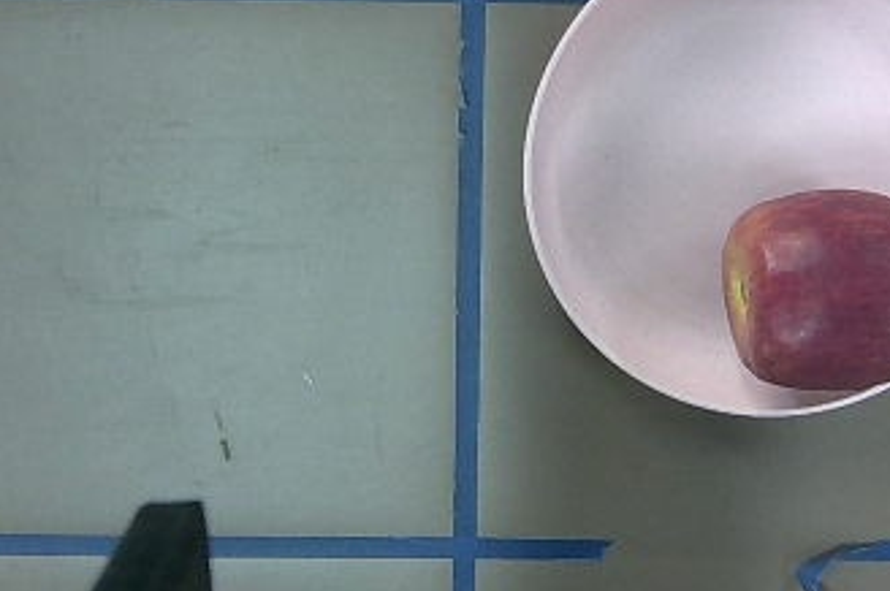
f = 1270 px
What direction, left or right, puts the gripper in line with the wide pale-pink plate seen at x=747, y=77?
right
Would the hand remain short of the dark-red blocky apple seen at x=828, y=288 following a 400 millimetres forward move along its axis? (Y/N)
N
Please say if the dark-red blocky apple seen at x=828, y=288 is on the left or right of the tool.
right
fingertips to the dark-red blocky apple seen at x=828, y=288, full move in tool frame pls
right 9.8 centimetres, down 4.2 centimetres, forward 28.2 centimetres
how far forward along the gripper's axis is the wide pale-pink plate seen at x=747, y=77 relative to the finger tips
roughly 35.2 centimetres
